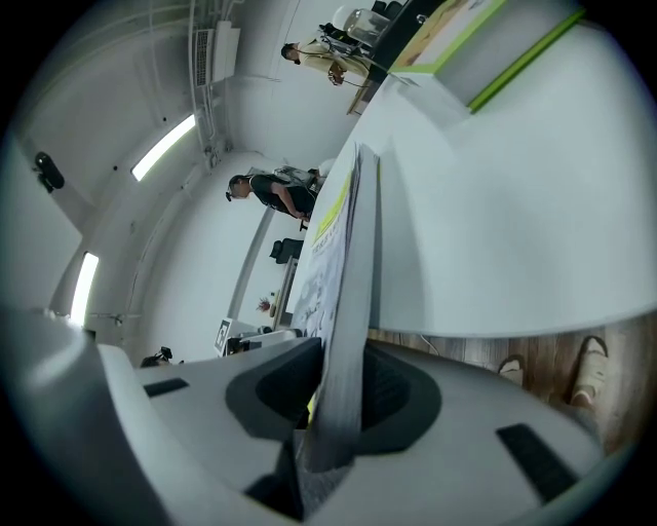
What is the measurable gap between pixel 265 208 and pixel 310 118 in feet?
6.43

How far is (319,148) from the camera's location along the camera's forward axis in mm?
2854

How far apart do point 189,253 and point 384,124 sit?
3.23 metres

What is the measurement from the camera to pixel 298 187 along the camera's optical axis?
4.572 ft

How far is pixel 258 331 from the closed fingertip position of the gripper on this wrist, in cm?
20.6

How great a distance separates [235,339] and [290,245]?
8.107 ft

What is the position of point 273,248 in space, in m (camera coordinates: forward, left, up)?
(2.547, 1.036, 0.235)

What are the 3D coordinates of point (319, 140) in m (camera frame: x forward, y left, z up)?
(2.684, 0.292, 2.484)

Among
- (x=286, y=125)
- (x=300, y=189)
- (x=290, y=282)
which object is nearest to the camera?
(x=300, y=189)

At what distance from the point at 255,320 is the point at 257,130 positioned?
3800 mm

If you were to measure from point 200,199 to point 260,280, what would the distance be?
6.788ft

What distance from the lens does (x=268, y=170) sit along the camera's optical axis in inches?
123.25

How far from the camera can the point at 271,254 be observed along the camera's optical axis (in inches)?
98.25

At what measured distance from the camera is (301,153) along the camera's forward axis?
3018mm

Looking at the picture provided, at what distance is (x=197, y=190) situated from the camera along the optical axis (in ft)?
7.84

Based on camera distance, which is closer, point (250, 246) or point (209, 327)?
point (209, 327)

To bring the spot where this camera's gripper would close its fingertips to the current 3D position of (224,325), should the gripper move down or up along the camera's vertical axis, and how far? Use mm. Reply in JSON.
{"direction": "down", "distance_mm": 57}

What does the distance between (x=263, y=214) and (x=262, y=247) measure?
26.88 inches

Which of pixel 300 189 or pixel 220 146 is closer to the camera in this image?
pixel 300 189

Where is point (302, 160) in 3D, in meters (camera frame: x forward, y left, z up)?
(3.195, 0.738, 2.350)

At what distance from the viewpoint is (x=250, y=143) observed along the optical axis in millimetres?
2807

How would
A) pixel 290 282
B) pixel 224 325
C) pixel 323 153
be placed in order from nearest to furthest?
1. pixel 224 325
2. pixel 290 282
3. pixel 323 153

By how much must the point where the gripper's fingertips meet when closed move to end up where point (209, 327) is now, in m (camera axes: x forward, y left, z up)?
(1.883, 1.987, -0.999)

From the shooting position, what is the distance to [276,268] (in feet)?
8.95

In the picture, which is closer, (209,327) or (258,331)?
(258,331)

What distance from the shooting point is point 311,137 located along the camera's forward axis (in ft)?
8.66
